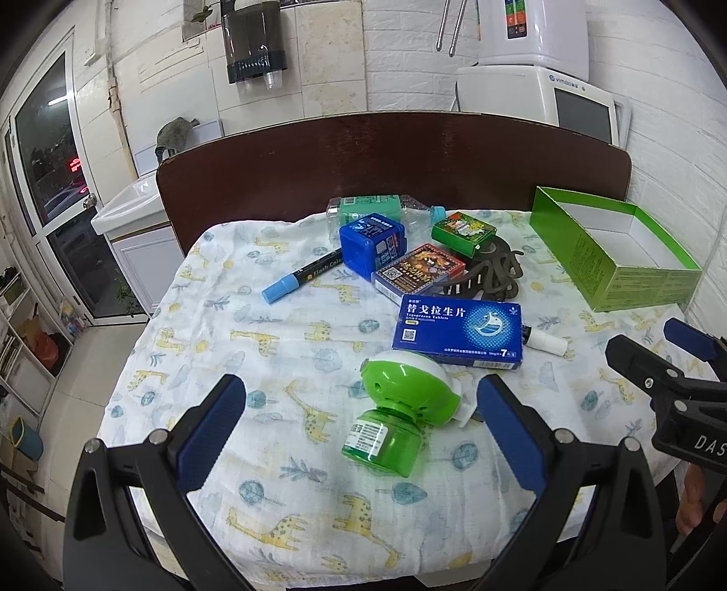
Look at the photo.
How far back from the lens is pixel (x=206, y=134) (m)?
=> approximately 0.656 metres
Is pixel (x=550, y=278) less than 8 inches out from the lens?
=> no
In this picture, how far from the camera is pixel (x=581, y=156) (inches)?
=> approximately 11.9 inches
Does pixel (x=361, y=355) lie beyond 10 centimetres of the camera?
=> yes
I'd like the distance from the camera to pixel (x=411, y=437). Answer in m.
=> approximately 0.141 metres
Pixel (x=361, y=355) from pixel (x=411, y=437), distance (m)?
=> approximately 0.097 metres
